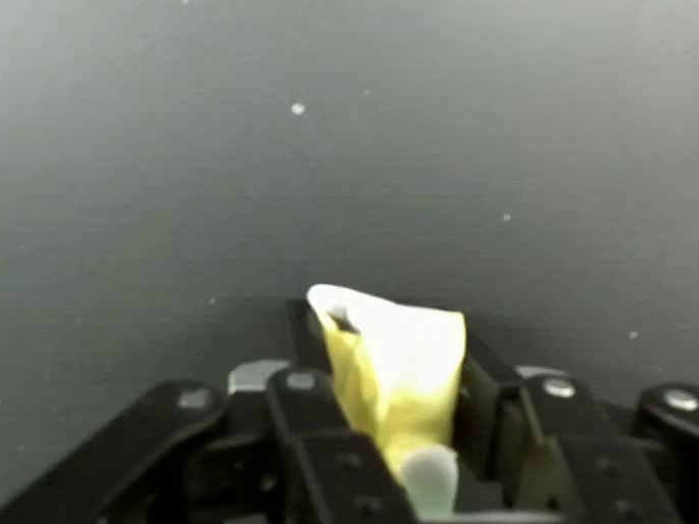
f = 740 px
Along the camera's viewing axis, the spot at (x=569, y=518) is 0.094m out.
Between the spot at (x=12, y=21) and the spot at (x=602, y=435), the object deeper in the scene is the spot at (x=12, y=21).
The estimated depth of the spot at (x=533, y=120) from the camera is 0.177m.
